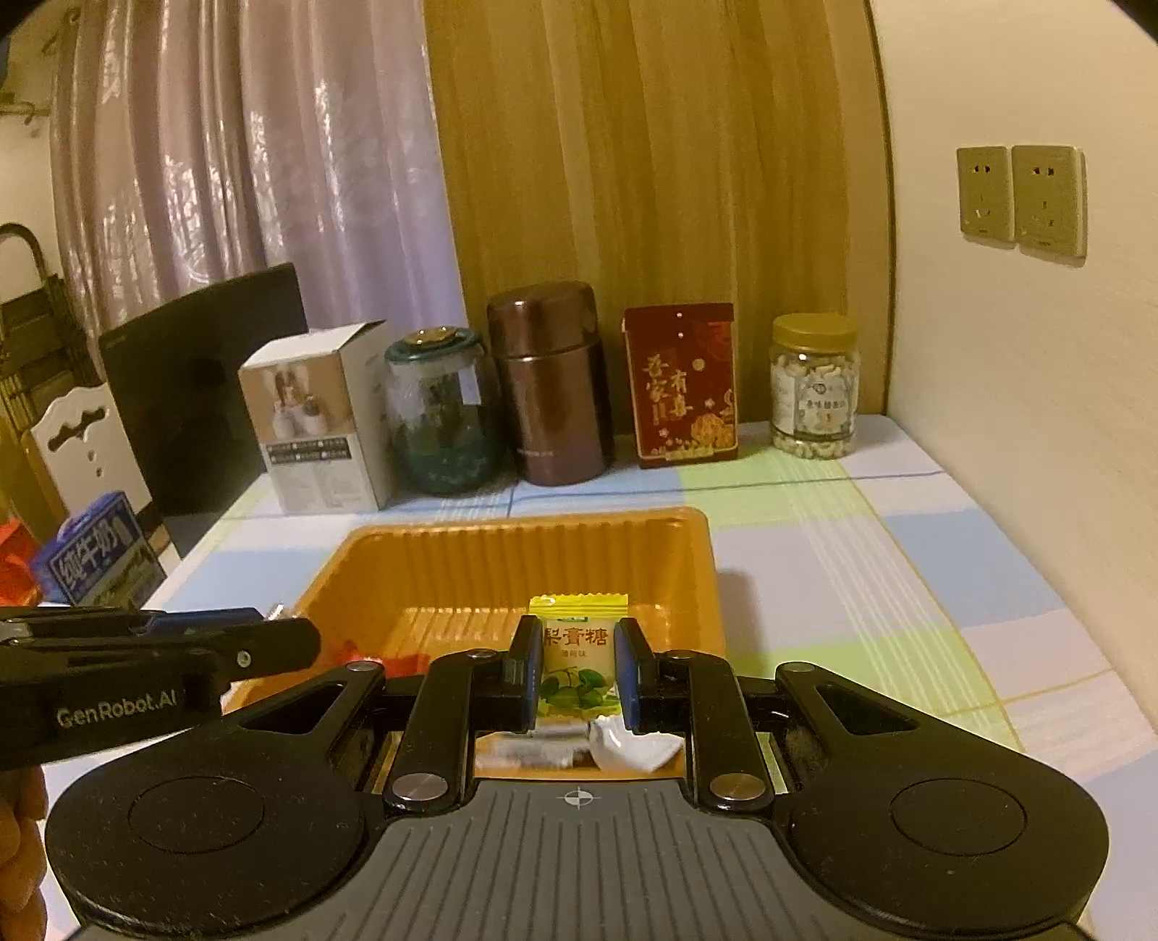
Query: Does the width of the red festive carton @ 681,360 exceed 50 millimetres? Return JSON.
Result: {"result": true}
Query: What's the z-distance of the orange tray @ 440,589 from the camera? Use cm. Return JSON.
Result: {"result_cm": 40.5}
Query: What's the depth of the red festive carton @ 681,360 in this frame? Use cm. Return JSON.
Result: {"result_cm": 50.2}
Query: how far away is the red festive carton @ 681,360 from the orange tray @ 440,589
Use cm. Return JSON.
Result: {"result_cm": 30.4}
